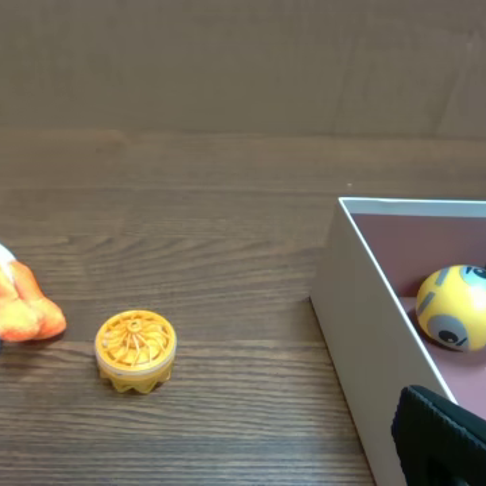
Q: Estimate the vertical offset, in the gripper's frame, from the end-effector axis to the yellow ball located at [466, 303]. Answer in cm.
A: 8.3 cm down.
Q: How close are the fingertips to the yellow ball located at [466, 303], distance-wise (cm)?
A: 25.6 cm.
